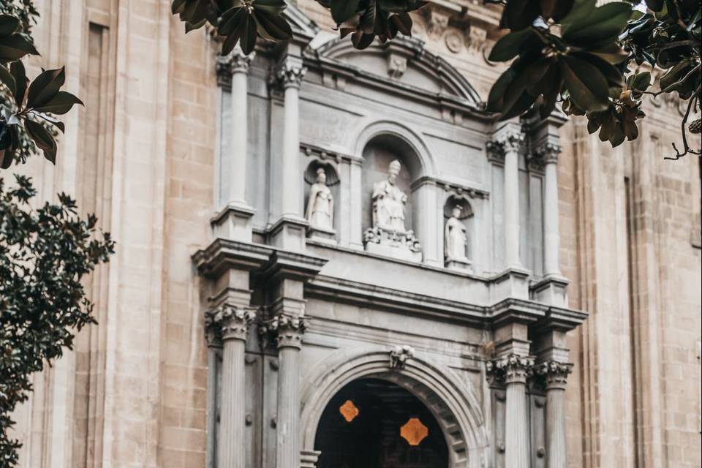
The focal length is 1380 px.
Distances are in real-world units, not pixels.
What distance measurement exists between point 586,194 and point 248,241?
23.8ft

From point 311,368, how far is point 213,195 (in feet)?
9.36

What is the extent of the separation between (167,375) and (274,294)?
74.0 inches

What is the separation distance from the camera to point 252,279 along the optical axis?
19.4 m

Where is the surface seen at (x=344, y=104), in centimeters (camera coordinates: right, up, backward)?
(-11, 201, -2138)

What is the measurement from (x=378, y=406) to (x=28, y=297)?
10461mm

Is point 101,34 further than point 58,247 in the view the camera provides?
Yes

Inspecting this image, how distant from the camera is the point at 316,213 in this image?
67.4ft

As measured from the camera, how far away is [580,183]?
2384 cm

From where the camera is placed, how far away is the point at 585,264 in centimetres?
2338

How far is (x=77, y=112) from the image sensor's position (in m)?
19.0

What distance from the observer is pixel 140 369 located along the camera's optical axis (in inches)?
719

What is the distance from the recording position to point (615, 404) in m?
22.8

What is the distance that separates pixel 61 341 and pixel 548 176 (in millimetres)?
10894

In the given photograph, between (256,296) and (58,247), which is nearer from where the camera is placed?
(58,247)

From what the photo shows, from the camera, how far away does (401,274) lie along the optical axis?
20875 millimetres

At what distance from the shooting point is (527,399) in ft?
70.6

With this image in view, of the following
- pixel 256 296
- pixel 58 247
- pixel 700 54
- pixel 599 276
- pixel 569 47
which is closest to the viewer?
pixel 569 47

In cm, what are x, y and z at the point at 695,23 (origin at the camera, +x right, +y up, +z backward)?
(162, 99, -648)

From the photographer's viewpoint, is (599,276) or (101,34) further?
(599,276)

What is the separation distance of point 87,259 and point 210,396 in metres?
5.13

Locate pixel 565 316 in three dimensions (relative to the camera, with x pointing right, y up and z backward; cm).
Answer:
(335, -129, -2150)

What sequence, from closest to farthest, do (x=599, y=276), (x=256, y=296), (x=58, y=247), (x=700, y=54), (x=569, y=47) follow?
(x=569, y=47), (x=700, y=54), (x=58, y=247), (x=256, y=296), (x=599, y=276)
